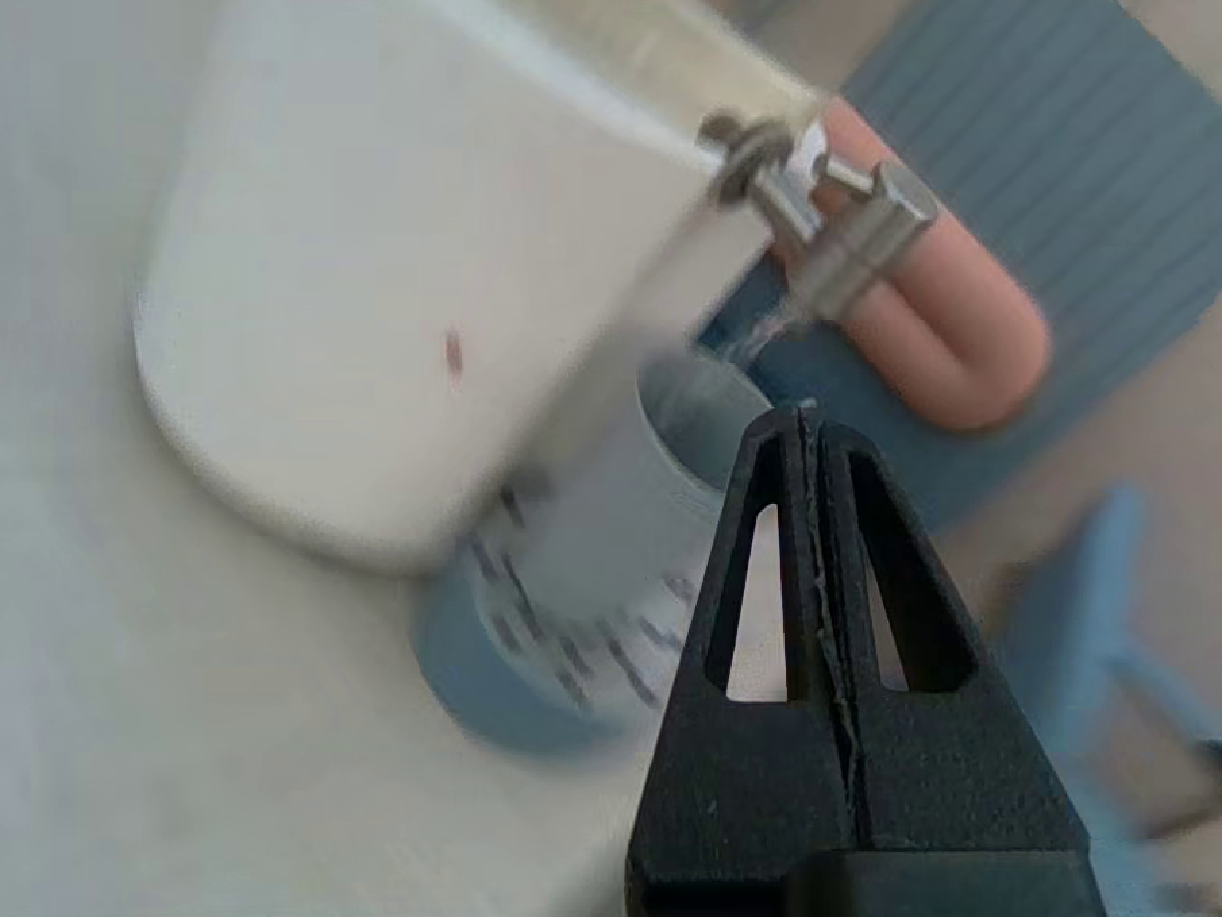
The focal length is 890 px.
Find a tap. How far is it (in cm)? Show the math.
Pixel: (849, 246)
Opposite edges: (726, 113), (883, 277)
Span in the image = sqrt((883 - 726)^2 + (277 - 113)^2) = 227 px
Real span: about 7.8 cm
Depth = focal length * real span / span in the image = 890 * 7.8 / 227 = 30.6 cm
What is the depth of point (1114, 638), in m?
0.78
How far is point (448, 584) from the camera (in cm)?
38.0
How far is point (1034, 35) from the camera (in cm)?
109.9
